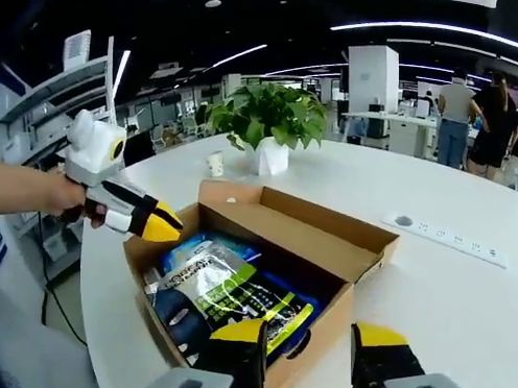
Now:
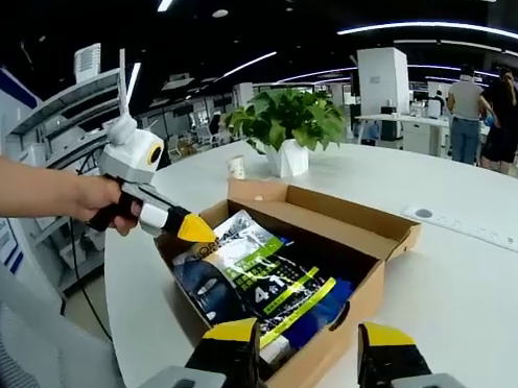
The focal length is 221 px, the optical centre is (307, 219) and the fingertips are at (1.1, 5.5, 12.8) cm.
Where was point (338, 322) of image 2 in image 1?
[299, 350]
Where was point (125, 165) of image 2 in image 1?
[86, 170]
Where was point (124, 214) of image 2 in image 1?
[91, 214]
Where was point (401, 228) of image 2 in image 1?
[378, 240]
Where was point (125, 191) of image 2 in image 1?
[88, 197]
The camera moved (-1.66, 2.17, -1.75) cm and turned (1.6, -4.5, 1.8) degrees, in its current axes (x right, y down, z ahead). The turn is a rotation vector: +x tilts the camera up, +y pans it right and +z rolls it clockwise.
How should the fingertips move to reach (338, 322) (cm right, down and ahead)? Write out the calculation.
In image 1: (299, 350)
Lens distortion: too large to triangulate
Depth by eye ≈ 15.9 cm
Right of the camera ≈ 2.5 cm
Down from the camera ≈ 8.1 cm
Offset = (right, down, depth) − fingertips = (2.5, 8.1, 15.9) − (1.1, 5.5, 12.8) = (1.4, 2.6, 3.1) cm
Between the fingers? no
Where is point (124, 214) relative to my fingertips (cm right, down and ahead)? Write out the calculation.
In image 1: (91, 214)
Lens distortion: too large to triangulate
Depth by eye ≈ 19.9 cm
Right of the camera ≈ -22.0 cm
Down from the camera ≈ -0.6 cm
Offset = (right, down, depth) − fingertips = (-22.0, -0.6, 19.9) − (1.1, 5.5, 12.8) = (-23.1, -6.1, 7.1) cm
Between the fingers? no
